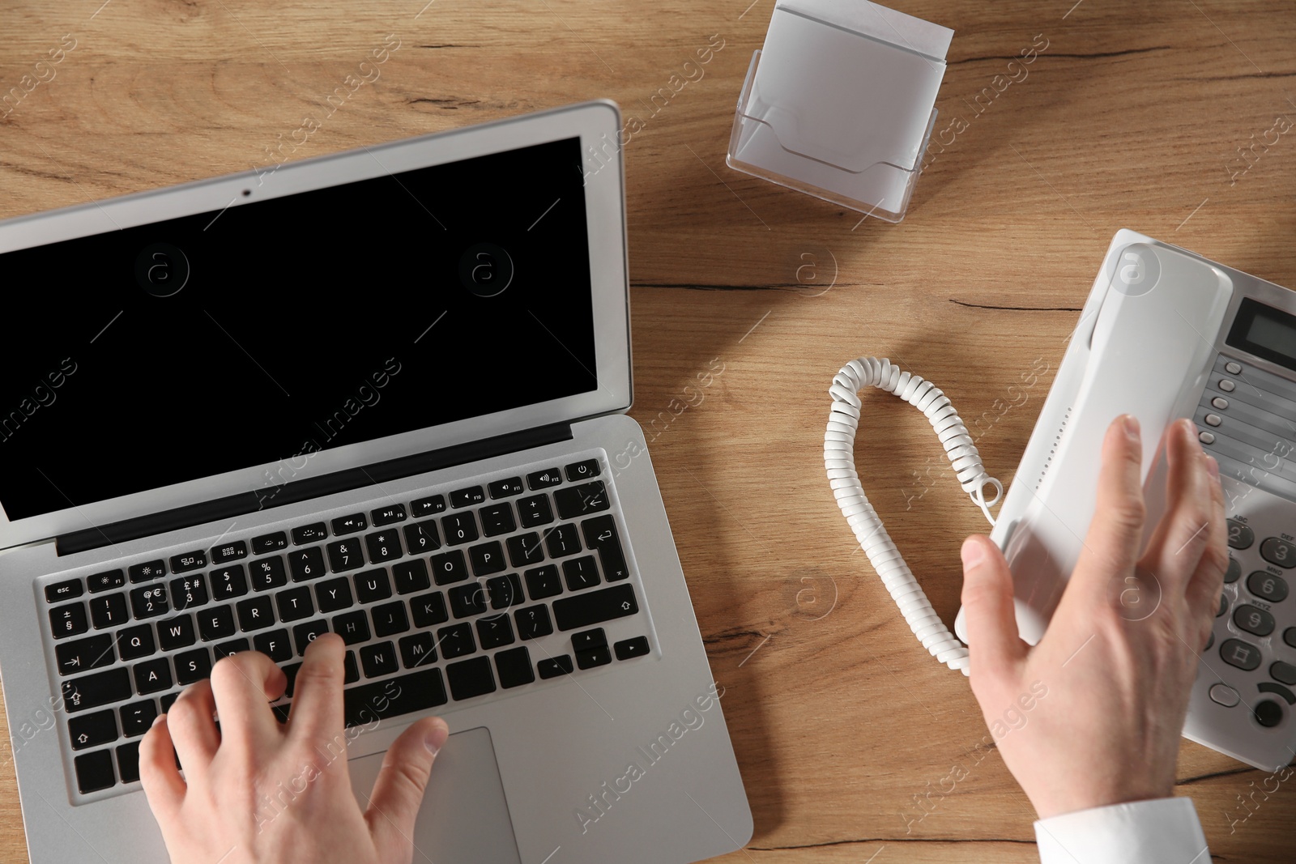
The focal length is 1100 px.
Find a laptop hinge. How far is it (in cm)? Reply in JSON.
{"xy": [311, 490], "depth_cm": 52.8}
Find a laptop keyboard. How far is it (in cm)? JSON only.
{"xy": [358, 587], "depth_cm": 51.7}
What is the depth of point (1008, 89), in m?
0.61
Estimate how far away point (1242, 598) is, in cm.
50.6
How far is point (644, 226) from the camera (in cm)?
59.0
